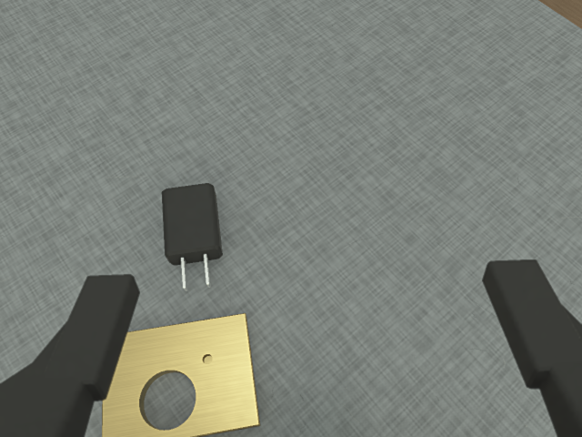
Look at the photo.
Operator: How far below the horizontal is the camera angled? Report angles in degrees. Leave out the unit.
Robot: 64
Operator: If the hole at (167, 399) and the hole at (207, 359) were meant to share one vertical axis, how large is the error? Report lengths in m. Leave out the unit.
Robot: 0.027
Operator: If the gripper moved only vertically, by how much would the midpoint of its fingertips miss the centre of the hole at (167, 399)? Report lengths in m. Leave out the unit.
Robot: 0.065
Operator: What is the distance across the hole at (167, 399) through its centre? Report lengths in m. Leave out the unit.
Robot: 0.028
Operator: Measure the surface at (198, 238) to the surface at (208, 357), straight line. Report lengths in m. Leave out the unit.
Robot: 0.064
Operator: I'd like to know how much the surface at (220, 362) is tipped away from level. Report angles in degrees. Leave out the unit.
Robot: 0
